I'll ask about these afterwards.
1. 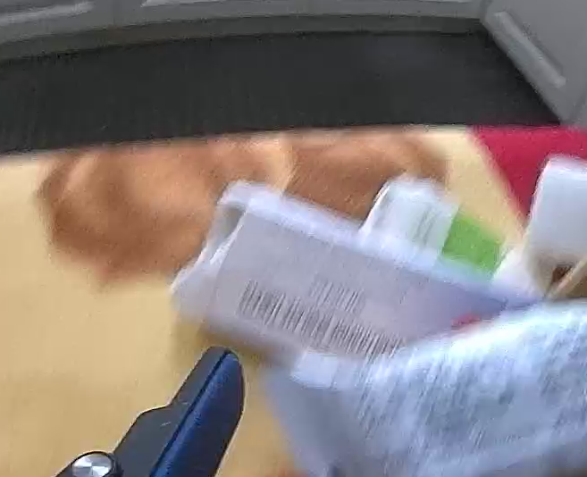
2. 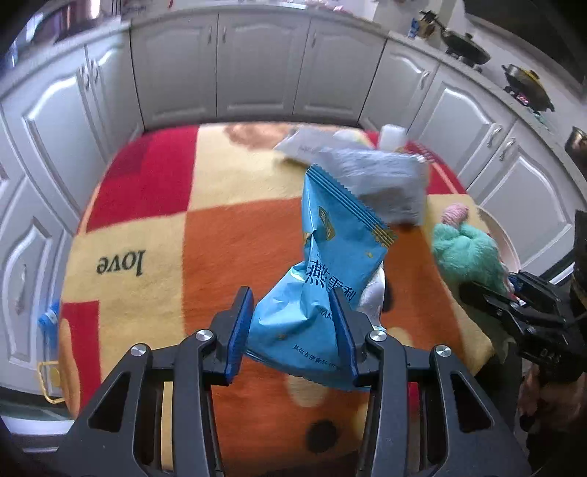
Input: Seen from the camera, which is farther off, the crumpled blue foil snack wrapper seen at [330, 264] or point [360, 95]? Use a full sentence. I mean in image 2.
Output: As for the crumpled blue foil snack wrapper seen at [330, 264] and point [360, 95], the farther away is point [360, 95].
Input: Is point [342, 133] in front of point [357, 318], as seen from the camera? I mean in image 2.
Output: no
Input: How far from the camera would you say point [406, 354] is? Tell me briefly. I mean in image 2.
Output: The depth of point [406, 354] is 64 millimeters.
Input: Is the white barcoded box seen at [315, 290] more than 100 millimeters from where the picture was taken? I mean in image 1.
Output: yes
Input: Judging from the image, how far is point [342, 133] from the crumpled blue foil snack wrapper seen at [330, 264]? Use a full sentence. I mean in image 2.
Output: The straight-line distance between point [342, 133] and the crumpled blue foil snack wrapper seen at [330, 264] is 225 millimeters.
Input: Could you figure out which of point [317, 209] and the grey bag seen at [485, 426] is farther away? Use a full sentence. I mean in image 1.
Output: For point [317, 209] versus the grey bag seen at [485, 426], the deeper object is point [317, 209].
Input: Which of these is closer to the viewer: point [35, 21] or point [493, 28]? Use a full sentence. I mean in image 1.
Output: Looking at point [35, 21] and point [493, 28], what sits nearer the lens is point [35, 21].
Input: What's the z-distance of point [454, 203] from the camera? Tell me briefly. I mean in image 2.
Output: Point [454, 203] is at a depth of 276 millimeters.
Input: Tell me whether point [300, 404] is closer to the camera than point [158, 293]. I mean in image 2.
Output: yes
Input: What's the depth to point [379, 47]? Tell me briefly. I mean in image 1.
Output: Along the camera's viewing axis, point [379, 47] is 1253 millimeters out.
